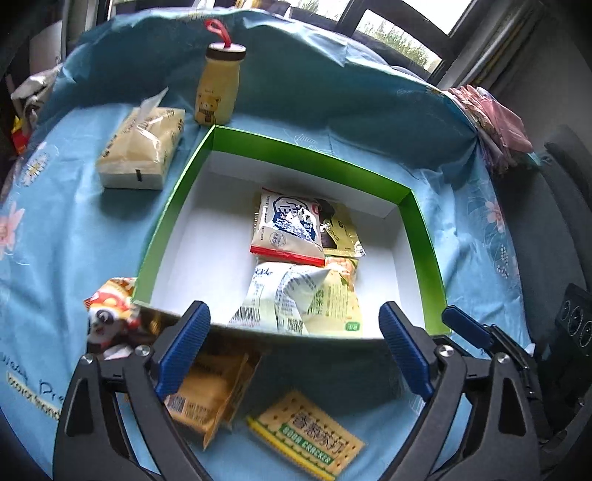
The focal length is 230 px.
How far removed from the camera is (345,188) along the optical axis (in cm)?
29.0

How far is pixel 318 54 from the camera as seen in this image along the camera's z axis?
0.341 metres

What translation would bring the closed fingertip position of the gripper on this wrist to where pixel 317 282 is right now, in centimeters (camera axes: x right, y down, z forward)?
(1.7, 0.1, 6.5)

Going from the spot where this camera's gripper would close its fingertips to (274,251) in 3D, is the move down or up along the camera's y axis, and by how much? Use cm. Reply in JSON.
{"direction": "up", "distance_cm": 2.6}

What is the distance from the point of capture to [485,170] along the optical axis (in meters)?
0.501

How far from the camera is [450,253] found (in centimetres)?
33.9

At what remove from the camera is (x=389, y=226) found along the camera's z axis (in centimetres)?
31.6

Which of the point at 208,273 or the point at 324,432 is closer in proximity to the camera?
the point at 324,432

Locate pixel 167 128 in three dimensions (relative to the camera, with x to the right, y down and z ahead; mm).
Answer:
(-161, -140, 221)

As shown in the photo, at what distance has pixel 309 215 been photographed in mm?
250

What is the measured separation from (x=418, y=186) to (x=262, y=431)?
48.5 cm

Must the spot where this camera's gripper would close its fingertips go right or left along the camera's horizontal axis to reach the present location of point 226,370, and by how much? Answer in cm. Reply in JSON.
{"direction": "left", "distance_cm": 4.9}

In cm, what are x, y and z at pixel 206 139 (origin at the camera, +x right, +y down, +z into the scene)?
(-9.2, -10.5, 20.1)

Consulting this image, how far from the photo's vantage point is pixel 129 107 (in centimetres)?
27.6

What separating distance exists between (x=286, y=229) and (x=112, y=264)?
18.3cm

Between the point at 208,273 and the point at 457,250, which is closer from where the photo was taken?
the point at 208,273

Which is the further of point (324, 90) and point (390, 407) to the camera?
point (324, 90)

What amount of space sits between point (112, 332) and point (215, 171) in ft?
0.729

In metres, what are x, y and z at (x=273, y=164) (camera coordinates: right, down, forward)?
(-0.029, -0.094, 0.261)

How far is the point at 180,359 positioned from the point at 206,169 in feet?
0.724

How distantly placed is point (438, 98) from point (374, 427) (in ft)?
2.302

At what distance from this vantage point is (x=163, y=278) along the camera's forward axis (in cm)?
16.6

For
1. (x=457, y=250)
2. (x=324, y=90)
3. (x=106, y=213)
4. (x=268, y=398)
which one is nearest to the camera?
(x=268, y=398)

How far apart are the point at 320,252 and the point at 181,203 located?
141 mm

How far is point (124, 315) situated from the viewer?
0.112 metres

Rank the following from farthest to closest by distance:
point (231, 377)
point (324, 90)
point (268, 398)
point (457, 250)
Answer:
point (324, 90), point (457, 250), point (268, 398), point (231, 377)

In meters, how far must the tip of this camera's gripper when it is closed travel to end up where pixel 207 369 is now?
0.083
